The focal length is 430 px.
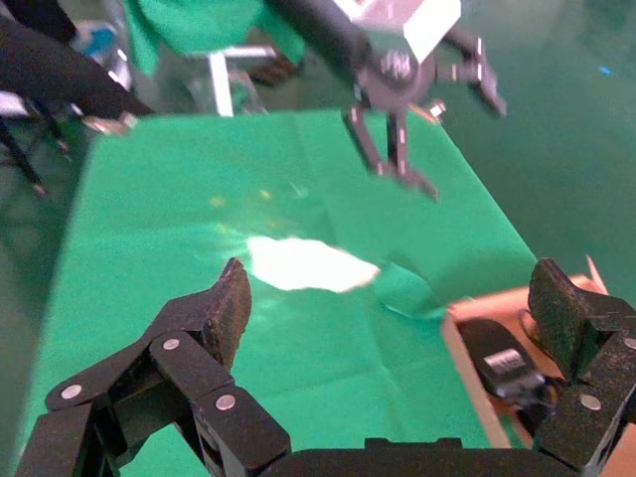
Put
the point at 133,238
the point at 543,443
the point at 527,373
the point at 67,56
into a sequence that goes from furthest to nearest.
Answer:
the point at 67,56 > the point at 133,238 > the point at 527,373 > the point at 543,443

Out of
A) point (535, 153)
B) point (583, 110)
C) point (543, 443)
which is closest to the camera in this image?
point (543, 443)

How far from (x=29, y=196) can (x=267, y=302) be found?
1.593 metres

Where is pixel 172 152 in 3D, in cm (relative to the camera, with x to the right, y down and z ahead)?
(-23.0, -13.7, 71.6)

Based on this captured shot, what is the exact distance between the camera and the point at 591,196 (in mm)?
1807

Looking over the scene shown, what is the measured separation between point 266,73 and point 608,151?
1.855m

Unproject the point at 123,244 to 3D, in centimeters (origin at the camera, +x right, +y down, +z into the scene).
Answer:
(-24.3, 0.8, 57.1)

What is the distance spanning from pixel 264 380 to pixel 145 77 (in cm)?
242.8

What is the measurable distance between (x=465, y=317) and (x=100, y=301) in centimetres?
40.6

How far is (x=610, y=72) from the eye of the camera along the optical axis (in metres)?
2.637

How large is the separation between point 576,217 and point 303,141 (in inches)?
57.90

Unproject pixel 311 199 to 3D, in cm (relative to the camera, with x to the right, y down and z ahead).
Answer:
(-0.8, -5.8, 64.2)

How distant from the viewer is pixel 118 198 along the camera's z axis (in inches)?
24.95

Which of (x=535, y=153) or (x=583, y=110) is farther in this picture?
(x=583, y=110)

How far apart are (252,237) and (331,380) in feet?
0.750

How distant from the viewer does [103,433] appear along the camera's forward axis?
0.089 metres

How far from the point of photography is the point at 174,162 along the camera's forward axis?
69.9 centimetres

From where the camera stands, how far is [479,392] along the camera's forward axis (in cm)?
39.8

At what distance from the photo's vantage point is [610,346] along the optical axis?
88 millimetres

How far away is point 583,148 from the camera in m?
2.043

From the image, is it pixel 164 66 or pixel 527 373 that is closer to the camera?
pixel 527 373

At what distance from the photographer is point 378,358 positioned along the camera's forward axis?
46.0cm

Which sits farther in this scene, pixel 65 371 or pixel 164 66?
pixel 164 66
